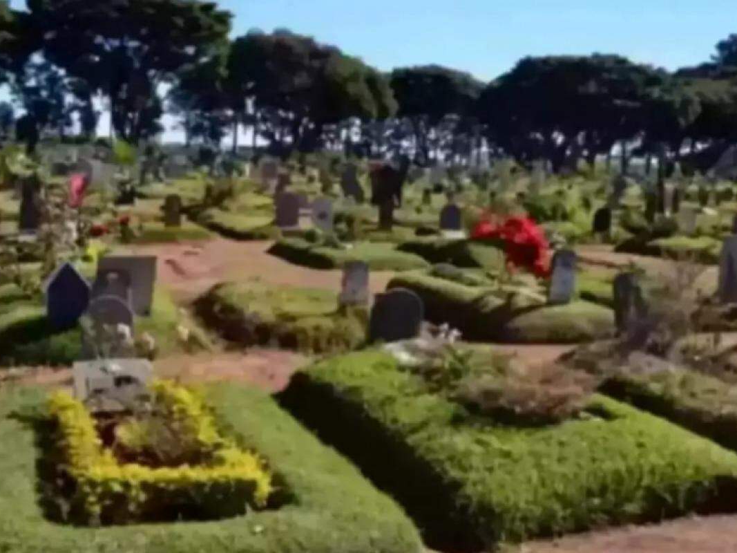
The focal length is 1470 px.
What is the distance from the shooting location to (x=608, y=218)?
2684 centimetres

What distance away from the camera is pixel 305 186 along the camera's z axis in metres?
38.2

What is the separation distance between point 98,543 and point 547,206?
73.5 ft

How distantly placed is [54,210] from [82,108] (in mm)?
52882

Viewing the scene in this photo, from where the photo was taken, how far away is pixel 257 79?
6580cm

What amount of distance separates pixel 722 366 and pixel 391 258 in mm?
9336

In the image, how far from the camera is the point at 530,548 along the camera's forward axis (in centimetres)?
773

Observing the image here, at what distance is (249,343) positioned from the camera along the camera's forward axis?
45.2 feet

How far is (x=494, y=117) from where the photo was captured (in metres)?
73.0

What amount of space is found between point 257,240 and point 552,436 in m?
15.8

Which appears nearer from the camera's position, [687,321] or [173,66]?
[687,321]

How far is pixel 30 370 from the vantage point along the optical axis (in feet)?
39.8

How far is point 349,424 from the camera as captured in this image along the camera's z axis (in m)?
9.41

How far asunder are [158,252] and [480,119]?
54771 mm

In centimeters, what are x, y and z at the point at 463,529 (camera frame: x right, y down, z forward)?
(50, 134, 780)

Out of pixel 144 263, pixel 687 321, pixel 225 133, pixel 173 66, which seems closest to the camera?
pixel 687 321

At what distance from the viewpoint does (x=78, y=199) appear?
17094mm

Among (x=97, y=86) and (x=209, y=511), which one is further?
(x=97, y=86)

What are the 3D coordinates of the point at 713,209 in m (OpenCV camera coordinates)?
(7.78, -1.52, 33.09)

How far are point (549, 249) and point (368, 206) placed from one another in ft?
30.4

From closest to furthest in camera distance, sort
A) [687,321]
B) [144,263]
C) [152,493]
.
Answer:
[152,493]
[687,321]
[144,263]

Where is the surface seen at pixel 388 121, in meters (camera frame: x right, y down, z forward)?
(0.99, -7.70, 72.93)

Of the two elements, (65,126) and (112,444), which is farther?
(65,126)
